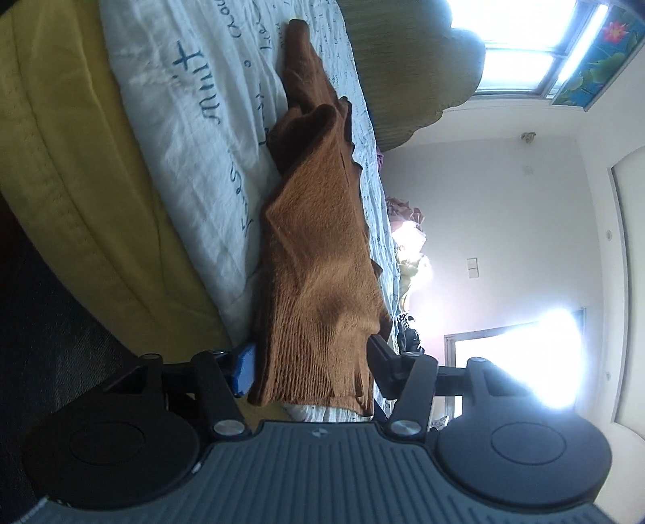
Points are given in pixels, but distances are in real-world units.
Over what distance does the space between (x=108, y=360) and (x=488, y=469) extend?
7.35 inches

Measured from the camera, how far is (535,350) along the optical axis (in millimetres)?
2226

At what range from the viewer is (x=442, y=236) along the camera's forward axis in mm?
2498

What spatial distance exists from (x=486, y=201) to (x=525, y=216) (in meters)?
0.424

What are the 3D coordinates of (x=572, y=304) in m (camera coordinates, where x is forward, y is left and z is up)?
(2.101, -2.451, -0.332)

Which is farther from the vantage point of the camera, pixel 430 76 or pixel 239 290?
pixel 430 76

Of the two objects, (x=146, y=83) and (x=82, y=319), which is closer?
(x=146, y=83)

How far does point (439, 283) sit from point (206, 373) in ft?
8.718

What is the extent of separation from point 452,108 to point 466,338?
6.362 feet

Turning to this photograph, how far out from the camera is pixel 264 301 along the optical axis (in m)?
0.149

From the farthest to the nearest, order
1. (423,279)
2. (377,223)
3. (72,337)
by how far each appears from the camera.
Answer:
1. (423,279)
2. (377,223)
3. (72,337)

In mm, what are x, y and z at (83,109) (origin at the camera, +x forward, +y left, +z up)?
(68, 81, 55)

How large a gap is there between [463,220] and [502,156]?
792 mm

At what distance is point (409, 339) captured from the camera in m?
1.382

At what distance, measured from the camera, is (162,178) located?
98 millimetres

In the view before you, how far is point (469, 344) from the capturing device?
243.3 centimetres

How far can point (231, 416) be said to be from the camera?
2.51 inches

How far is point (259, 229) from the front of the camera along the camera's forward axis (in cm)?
16.3

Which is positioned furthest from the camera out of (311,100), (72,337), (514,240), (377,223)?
(514,240)

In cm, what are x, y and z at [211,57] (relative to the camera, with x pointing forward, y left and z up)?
(10.8, 4.9, 9.9)

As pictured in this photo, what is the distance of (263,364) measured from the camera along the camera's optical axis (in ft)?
0.426

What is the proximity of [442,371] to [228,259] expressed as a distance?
9.8 centimetres

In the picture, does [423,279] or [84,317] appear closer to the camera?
[84,317]
